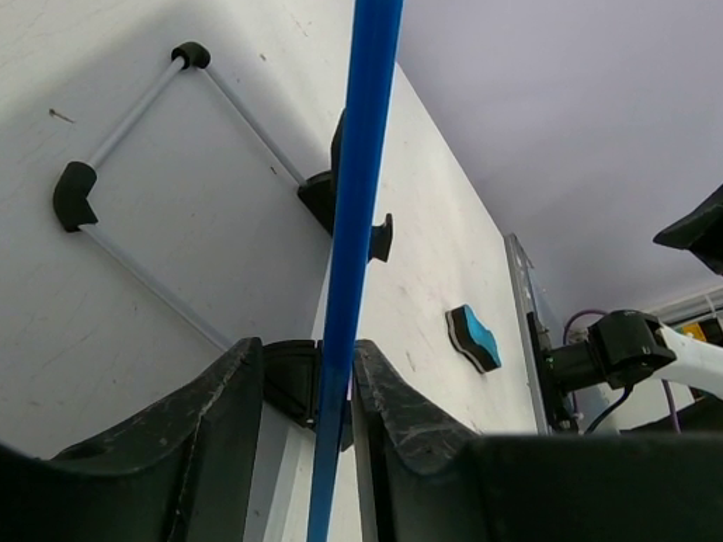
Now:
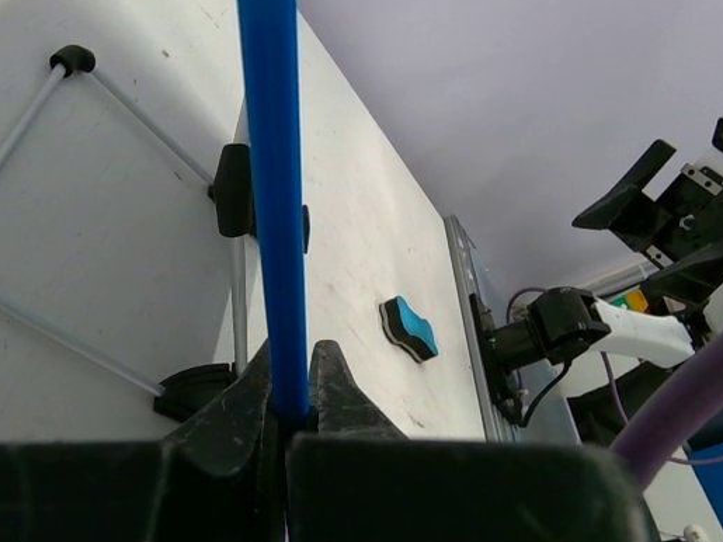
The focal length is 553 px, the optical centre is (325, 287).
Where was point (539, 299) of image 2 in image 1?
[601, 321]
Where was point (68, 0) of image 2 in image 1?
[184, 3]
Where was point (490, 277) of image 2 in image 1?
[547, 298]
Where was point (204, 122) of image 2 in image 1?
[294, 123]
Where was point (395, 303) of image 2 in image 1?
[462, 312]
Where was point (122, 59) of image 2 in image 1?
[229, 59]
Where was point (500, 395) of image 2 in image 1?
[557, 415]
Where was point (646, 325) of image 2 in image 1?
[713, 355]
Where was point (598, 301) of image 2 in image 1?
[664, 327]
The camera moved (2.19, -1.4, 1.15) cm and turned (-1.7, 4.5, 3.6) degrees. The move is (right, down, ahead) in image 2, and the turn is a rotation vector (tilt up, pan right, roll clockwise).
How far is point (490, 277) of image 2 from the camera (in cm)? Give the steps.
In image 1: (547, 298)
Lens distortion: small
Corrected for the turn = (547, 298) rotated by (1.7, -4.5, -3.6) degrees = (498, 269)
Parallax in x = 498 - 490 = 8 px, too small to triangulate
Depth ≈ 104.0 cm
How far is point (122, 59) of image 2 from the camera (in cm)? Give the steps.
In image 1: (229, 59)
Lens distortion: small
Corrected for the turn = (229, 59) rotated by (1.7, -4.5, -3.6) degrees = (167, 43)
Parallax in x = 167 - 122 = 45 px
Pixels from centre = 167 - 325 = -158 px
Depth = (focal length × move right - pixels from centre × move ahead) / parallax = (553 × 2.19 - (-158) × 1.15) / 45 = (1211.07 - (-181.7)) / 45 = 1392.77 / 45 = 31.0 cm
